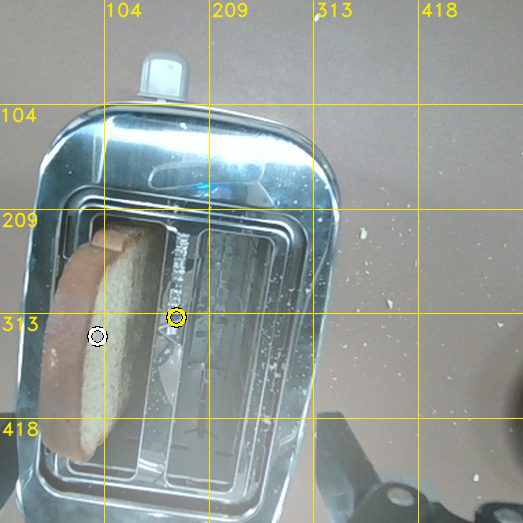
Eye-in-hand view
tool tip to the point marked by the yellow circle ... 86 mm.
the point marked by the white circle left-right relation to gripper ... Left.
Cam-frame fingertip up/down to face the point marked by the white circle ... Up.
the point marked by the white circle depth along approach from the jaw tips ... 55 mm.
